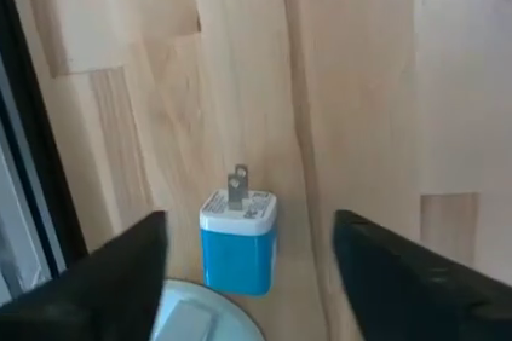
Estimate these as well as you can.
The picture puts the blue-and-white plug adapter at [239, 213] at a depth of 17.1 cm.
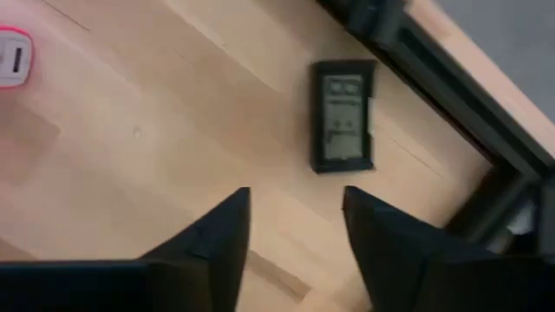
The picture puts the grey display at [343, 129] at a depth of 16.5 cm.
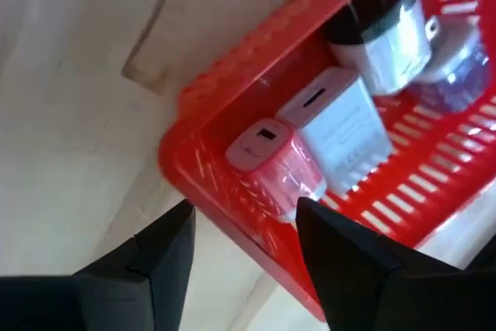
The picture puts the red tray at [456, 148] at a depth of 13.8 cm.
